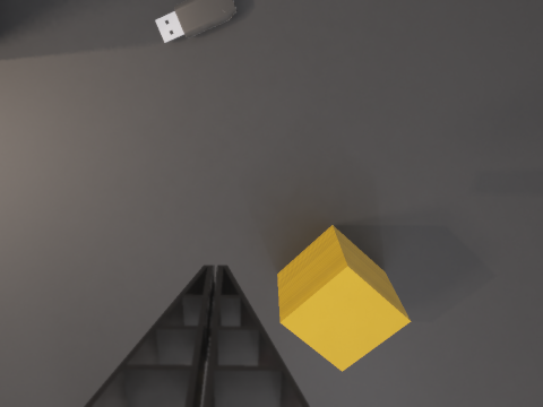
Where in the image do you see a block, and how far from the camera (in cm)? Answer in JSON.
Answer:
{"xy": [338, 300], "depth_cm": 22.0}

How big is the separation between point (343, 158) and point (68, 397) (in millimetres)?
286

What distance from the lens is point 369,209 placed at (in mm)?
255

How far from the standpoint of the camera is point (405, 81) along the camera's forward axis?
226mm

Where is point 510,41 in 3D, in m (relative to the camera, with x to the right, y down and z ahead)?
(0.125, -0.085, 0.220)

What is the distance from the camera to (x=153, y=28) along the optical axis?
0.697 ft

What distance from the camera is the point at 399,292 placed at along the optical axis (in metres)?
0.28

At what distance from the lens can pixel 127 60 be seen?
0.716 feet

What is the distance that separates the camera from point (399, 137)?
238 mm

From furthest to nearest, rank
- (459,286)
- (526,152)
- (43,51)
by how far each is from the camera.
(459,286)
(526,152)
(43,51)

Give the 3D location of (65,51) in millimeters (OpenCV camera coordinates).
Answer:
(-115, -85, 215)

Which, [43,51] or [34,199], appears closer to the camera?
[43,51]

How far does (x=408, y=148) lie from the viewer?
241mm

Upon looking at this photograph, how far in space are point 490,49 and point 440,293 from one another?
153 mm

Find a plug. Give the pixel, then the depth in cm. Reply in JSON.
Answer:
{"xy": [195, 18], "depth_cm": 20.3}

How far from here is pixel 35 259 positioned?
26.5cm

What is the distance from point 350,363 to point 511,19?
0.669 feet

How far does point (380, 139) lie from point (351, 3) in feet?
0.25

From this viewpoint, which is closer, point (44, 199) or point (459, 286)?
point (44, 199)
